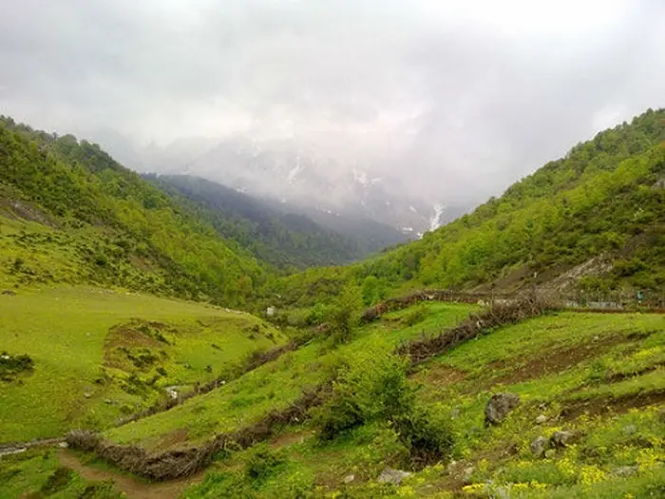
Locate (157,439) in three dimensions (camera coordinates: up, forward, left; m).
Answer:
(-13.26, 36.97, 12.24)

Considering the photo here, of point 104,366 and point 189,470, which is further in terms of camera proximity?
point 104,366

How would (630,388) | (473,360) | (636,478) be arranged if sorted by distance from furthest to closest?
(473,360)
(630,388)
(636,478)

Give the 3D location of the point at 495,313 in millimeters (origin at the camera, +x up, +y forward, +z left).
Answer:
(-4229, 35188, -10825)

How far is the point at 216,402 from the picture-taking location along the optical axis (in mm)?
41188

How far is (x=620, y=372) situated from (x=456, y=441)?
6639 millimetres

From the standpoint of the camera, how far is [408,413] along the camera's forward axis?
1936cm

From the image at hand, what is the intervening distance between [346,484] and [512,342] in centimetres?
1531

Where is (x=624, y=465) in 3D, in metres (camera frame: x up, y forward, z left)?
(-5.01, 12.30, -6.79)

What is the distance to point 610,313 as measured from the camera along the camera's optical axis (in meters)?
32.6

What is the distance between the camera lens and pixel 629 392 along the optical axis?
56.4 ft

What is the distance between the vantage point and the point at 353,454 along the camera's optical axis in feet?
75.9

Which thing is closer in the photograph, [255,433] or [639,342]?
[639,342]

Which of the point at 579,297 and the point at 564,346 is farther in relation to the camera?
the point at 579,297

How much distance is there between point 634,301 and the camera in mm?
39750

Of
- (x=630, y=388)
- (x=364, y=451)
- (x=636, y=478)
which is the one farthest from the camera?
(x=364, y=451)

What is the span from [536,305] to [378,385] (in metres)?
18.5

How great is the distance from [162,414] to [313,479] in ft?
82.3

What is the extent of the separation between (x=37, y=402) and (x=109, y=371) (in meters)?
9.93

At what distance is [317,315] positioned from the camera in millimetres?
74062

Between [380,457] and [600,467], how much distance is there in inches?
394

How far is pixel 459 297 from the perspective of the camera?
2036 inches

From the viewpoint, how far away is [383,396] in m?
21.2
